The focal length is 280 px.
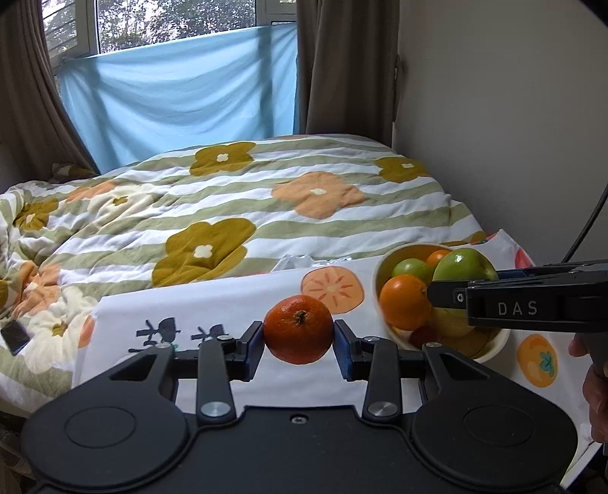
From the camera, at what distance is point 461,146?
94.9cm

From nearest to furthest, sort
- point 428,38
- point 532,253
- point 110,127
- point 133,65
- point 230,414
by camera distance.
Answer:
point 230,414 < point 532,253 < point 428,38 < point 133,65 < point 110,127

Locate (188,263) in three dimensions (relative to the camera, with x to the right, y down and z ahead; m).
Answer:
(-0.281, -0.002, 0.683)

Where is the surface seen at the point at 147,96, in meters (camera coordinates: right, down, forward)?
(-0.792, -0.874, 1.134)

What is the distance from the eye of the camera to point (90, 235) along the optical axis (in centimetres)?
76.5

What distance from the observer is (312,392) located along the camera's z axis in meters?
0.273

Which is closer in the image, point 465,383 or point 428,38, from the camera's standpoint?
point 465,383

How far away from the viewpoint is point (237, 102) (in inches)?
51.94

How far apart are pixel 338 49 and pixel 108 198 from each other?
4.002ft

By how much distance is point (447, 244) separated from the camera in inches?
27.95

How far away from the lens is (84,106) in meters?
1.015

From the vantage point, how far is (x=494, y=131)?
0.761m

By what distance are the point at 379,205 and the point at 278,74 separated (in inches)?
39.30

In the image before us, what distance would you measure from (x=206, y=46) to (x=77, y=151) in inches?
35.04

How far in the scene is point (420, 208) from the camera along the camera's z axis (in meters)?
0.828

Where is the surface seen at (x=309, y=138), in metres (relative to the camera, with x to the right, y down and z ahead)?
(0.049, -0.563, 1.186)

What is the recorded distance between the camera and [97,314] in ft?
1.080

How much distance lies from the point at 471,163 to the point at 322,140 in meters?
0.651

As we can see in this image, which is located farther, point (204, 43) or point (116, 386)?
point (204, 43)

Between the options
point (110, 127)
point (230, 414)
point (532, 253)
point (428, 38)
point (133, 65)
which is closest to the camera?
point (230, 414)

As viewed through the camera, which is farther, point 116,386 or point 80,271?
point 80,271

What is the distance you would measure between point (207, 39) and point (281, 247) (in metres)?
1.217

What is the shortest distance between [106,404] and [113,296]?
38.7 centimetres
